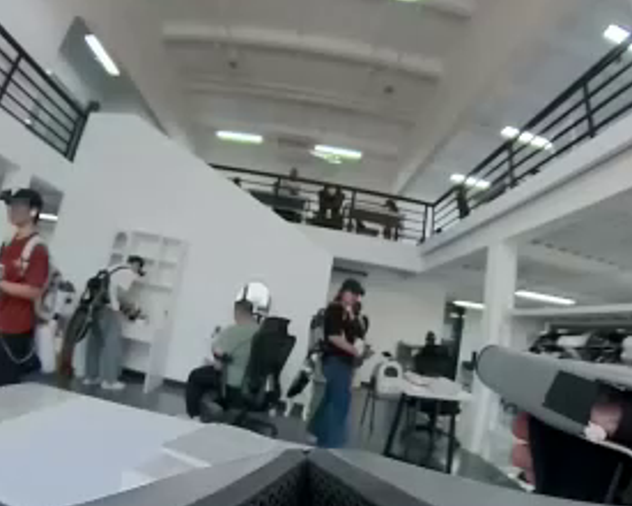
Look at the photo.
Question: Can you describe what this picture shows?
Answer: It shows a bright, high-ceilinged indoor workspace with several people standing or sitting among desks and chairs, and an upper level with black railings.

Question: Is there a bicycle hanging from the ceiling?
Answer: No

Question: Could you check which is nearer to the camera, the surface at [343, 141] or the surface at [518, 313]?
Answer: surface at [518, 313]

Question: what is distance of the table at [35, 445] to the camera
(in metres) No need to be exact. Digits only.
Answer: 0.6

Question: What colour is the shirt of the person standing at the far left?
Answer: Red

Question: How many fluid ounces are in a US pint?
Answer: There are 16 US fluid ounces in a US pint.

